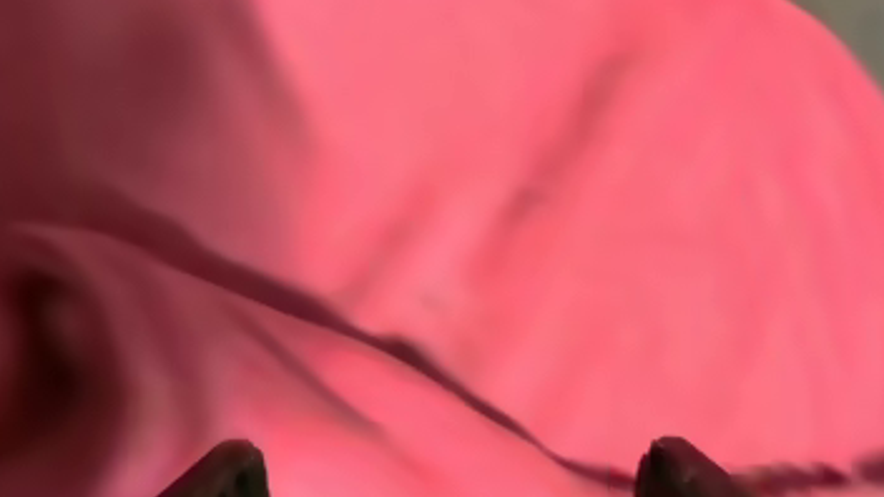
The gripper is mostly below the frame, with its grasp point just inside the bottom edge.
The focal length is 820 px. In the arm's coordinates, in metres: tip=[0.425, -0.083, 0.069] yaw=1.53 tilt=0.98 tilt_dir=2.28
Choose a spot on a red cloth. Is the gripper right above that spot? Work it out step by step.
Red cloth: pixel (335, 23)
Spot straight below the gripper: (130, 418)
Error right in the image ≈ 0.043 m
Error up in the image ≈ 0.086 m
Image right, in the arm's axes = (cos(yaw), sin(yaw)) = (cos(1.53), sin(1.53)) = (0.041, 0.999)
Image up, in the arm's axes = (-sin(yaw), cos(yaw)) = (-0.999, 0.041)
Move = error right · image right + error up · image up = 0.043 · (0.041, 0.999) + 0.086 · (-0.999, 0.041) = (-0.084, 0.046) m
Goal = tip + move = (0.425, -0.083) + (-0.084, 0.046) = (0.341, -0.037) m
Length of the move = √((-0.084)² + 0.046²) = 0.096 m
Lined up (within 0.02 m)? 0.096 ≥ 0.02, so no
